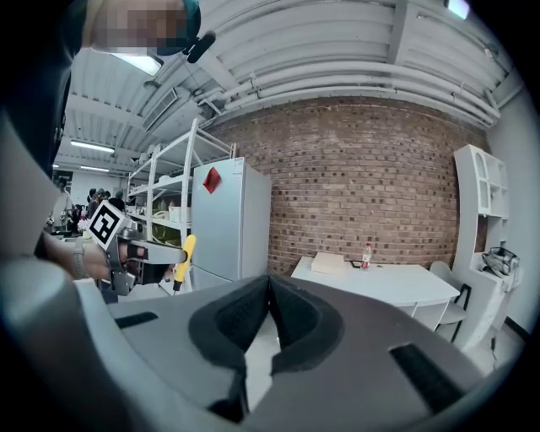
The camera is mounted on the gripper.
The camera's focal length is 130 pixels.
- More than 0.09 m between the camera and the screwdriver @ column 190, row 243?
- Yes.
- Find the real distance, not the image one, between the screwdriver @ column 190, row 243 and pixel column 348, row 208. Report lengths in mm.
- My estimate is 1233 mm.
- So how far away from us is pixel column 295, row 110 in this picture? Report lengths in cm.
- Close to 123.7 cm.
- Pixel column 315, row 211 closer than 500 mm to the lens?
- No.
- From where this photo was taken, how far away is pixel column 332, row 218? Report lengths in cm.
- It's roughly 113.2 cm from the lens.
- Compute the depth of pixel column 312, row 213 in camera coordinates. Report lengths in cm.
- Depth: 120.6 cm.
